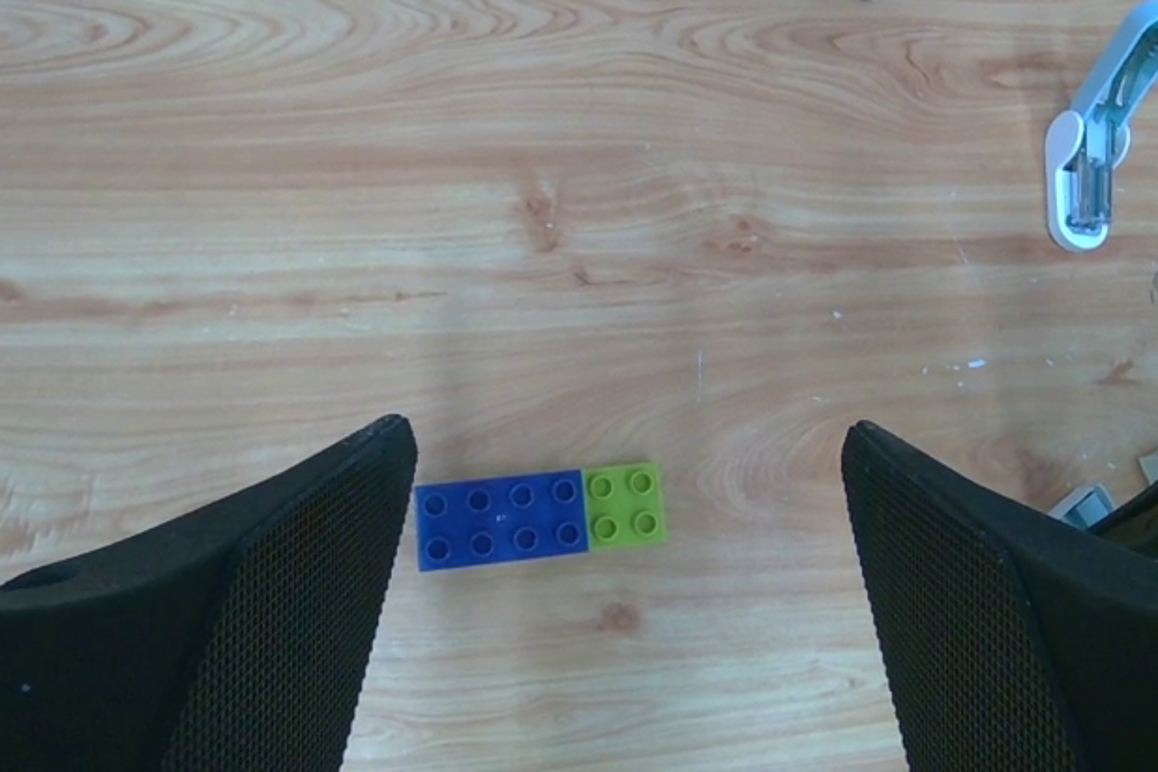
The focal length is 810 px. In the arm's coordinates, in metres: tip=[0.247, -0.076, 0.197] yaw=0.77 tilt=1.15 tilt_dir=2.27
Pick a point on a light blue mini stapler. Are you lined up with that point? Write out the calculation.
Light blue mini stapler: pixel (1085, 135)
Where the gripper would land, going straight down: (558, 492)
Error right in the image ~ 0.245 m
Error up in the image ~ 0.176 m
Image right, in the arm's axes = (cos(yaw), sin(yaw)) = (cos(0.77), sin(0.77)) = (0.718, 0.696)
Image up, in the arm's axes = (-sin(yaw), cos(yaw)) = (-0.696, 0.718)
Move = error right * image right + error up * image up = 0.245 * (0.718, 0.696) + 0.176 * (-0.696, 0.718) = (0.053, 0.297) m
Target = tip + move = (0.247, -0.076) + (0.053, 0.297) = (0.300, 0.221) m
Length of the move = sqrt(0.053**2 + 0.297**2) = 0.302 m
Lined up (within 0.02 m)? 0.302 >= 0.02, so no
